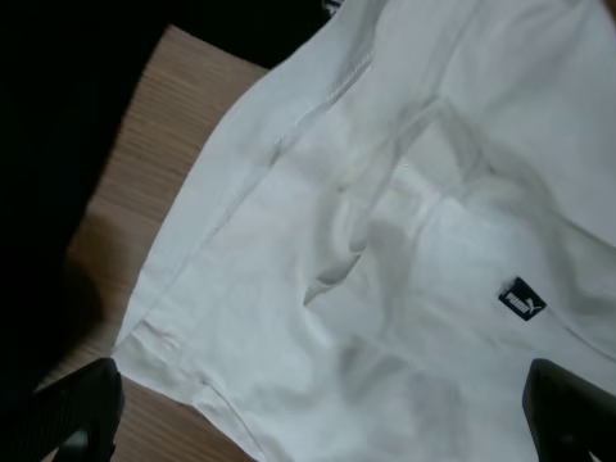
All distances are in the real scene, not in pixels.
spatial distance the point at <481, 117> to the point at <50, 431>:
170mm
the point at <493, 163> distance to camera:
172mm
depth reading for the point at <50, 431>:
73mm
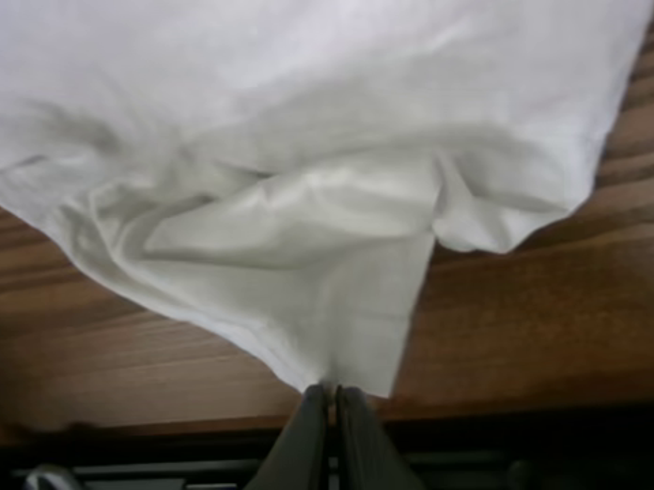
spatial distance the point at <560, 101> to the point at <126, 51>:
145mm
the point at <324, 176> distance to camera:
157mm
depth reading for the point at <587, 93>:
128mm
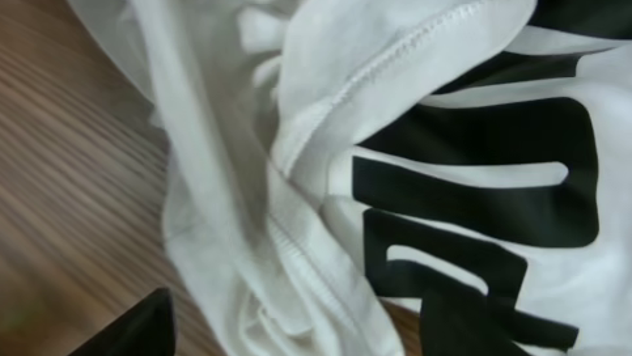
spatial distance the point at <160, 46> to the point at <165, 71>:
8mm
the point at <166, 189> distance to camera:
239mm
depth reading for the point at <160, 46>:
134mm
